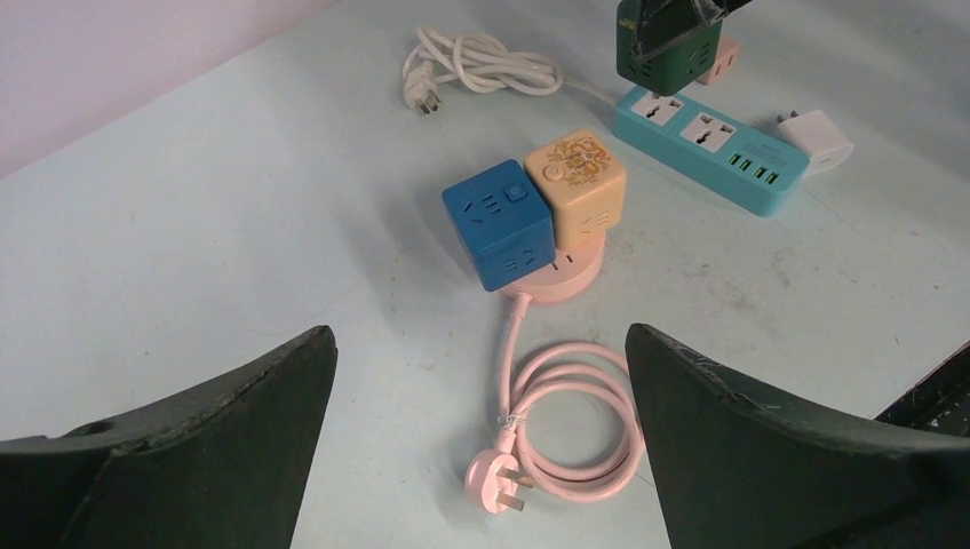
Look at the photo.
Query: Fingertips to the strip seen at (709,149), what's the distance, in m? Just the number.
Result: 0.328
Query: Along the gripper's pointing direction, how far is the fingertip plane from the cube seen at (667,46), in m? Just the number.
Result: 0.236
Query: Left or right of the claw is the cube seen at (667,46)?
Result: right
